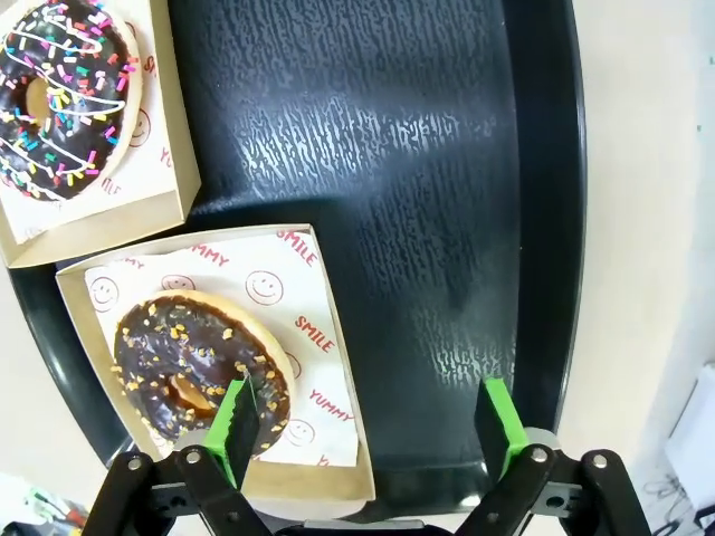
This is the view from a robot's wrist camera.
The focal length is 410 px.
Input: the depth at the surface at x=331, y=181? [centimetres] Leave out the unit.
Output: 16.0
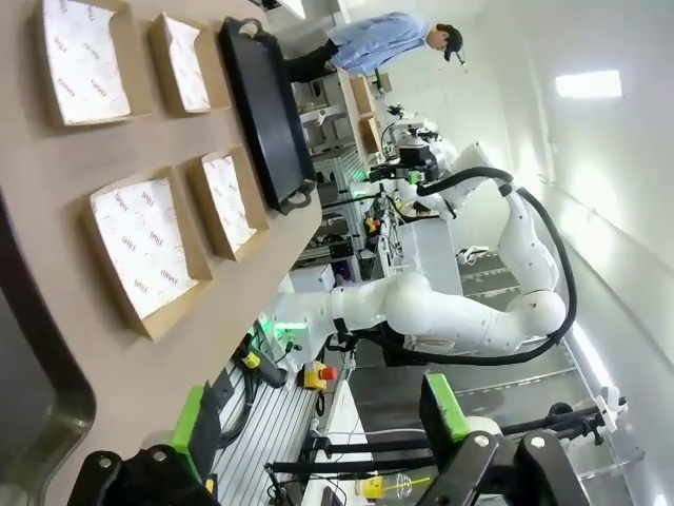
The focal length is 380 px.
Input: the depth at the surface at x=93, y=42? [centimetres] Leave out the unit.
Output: 30.1
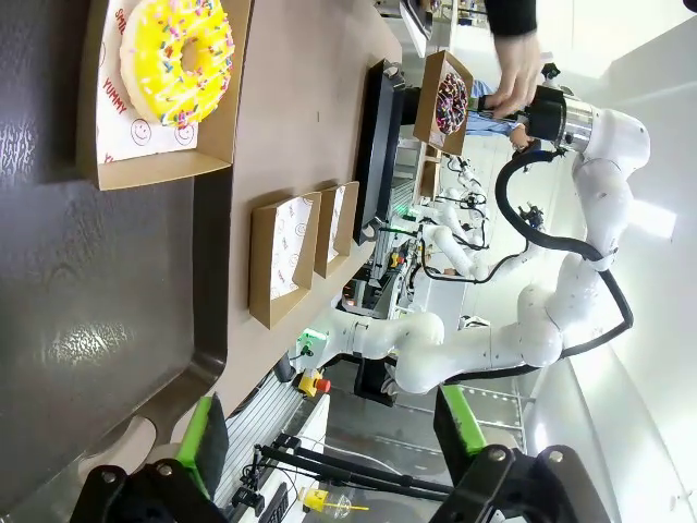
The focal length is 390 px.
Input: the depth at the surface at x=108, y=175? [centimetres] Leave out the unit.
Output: 18.4
